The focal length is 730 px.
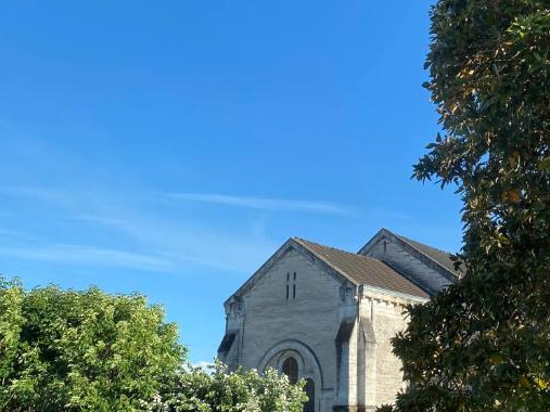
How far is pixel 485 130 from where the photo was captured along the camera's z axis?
8870 mm

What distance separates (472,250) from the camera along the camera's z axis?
10006 mm

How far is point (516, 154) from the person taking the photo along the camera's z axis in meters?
8.89

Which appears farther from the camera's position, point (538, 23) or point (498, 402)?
point (498, 402)

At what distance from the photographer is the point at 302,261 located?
38.7 m

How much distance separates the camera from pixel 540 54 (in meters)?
7.58

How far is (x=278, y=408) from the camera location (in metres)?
26.5

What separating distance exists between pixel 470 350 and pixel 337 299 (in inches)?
1061

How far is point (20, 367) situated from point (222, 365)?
8541 mm

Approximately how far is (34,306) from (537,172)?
27.2m

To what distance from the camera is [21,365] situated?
31.4m

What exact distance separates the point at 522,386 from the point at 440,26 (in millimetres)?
4901

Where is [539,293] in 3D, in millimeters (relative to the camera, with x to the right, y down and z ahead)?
(3363, 1124, 8983)

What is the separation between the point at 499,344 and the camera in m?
9.26

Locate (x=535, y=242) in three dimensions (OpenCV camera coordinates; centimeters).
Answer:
(345, 50, 932)

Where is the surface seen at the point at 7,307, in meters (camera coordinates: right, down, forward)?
(-10.54, 3.95, 31.56)

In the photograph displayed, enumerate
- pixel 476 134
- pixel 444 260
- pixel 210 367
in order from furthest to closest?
pixel 444 260, pixel 210 367, pixel 476 134

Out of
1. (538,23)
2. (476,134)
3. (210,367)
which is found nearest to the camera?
(538,23)

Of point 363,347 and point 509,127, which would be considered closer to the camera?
point 509,127

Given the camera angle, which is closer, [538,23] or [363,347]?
[538,23]

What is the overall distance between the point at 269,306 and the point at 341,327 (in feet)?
16.6

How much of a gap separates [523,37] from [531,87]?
35.0 inches

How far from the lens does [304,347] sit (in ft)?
122
